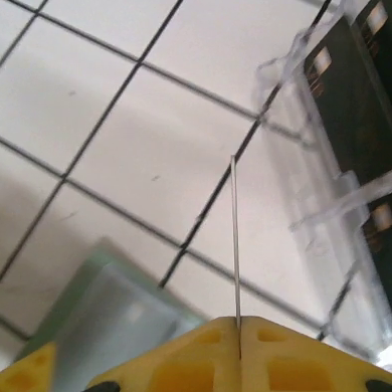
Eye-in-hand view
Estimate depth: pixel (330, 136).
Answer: 22.0 cm.
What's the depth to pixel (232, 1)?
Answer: 29.1 cm.
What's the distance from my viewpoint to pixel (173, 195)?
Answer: 26.7 cm.
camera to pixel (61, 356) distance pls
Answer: 25.2 cm.
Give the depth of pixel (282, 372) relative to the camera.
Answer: 7.0 cm.
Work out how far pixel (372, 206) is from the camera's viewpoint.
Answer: 19.6 cm.
